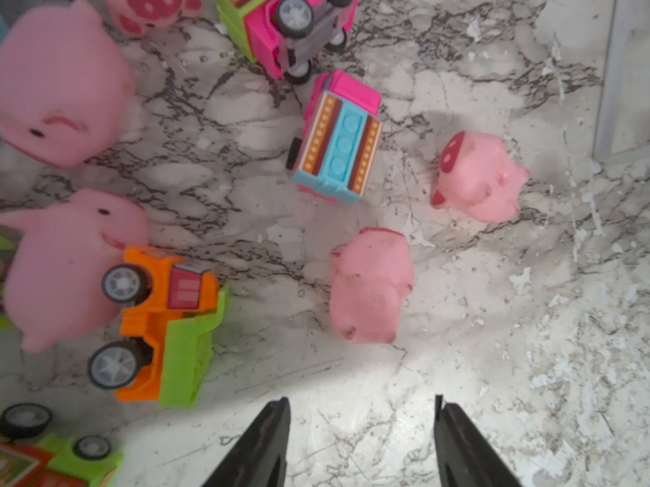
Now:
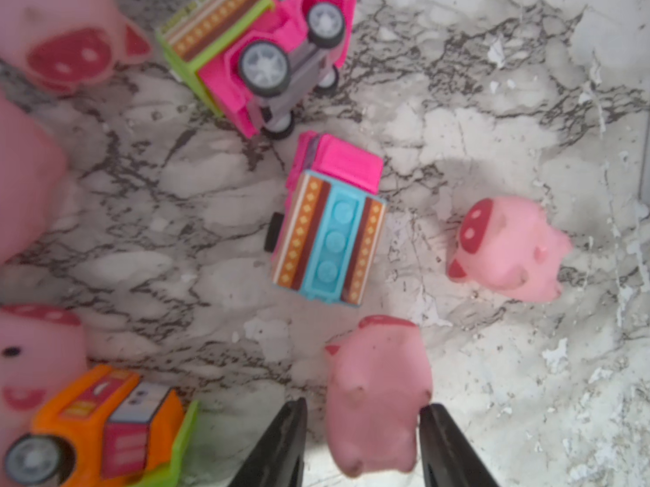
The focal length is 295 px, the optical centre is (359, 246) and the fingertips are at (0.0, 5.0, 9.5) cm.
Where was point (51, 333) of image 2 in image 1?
[128, 208]
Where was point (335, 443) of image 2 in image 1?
[336, 316]
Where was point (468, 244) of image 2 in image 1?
[445, 166]
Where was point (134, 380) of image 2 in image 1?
[184, 256]
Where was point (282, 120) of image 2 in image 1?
[302, 67]
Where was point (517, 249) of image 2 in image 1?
[482, 170]
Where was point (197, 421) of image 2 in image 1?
[228, 301]
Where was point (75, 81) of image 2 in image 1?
[153, 20]
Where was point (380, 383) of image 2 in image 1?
[373, 272]
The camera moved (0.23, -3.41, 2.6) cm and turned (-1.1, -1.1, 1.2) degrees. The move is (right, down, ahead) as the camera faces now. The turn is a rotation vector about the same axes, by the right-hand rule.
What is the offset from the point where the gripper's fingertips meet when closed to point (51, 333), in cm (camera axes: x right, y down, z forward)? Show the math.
Same point in image 1: (128, 208)
Lens distortion: small
Corrected for the turn = (128, 208) rotated by (1.1, 1.1, -1.2) degrees = (136, 208)
Parallax in y = 208 - 333 = -125 px
Pixels from centre = 208 - 246 = -38 px
Depth = (focal length * move down - pixels from centre * move ahead) / parallax = (295 * (-3.41) - (-38) * 2.6) / (-125) = (-1005.95 - (-98.8)) / (-125) = -907.15 / (-125) = 7.3 cm
Right of the camera ≈ -7.6 cm
Down from the camera ≈ 2.0 cm
Offset = (right, down, depth) - fingertips = (-7.6, 2.0, 7.3) - (0.0, 5.0, 9.5) = (-7.6, -3.0, -2.2) cm
Would closing now pinch that exact spot? no
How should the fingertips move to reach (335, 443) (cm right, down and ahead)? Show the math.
Same point in image 1: (336, 316)
Lens distortion: small
Corrected for the turn = (336, 316) rotated by (1.1, 1.1, -1.2) degrees = (343, 310)
Parallax in y = 310 - 443 = -133 px
Pixels from centre = 310 - 246 = 64 px
Depth = (focal length * move down - pixels from centre * move ahead) / parallax = (295 * (-3.41) - 64 * 2.6) / (-133) = (-1005.95 - 166.4) / (-133) = -1172.35 / (-133) = 8.8 cm
Right of the camera ≈ -0.7 cm
Down from the camera ≈ 5.5 cm
Offset = (right, down, depth) - fingertips = (-0.7, 5.5, 8.8) - (0.0, 5.0, 9.5) = (-0.7, 0.5, -0.7) cm
Would closing now pinch that exact spot? yes
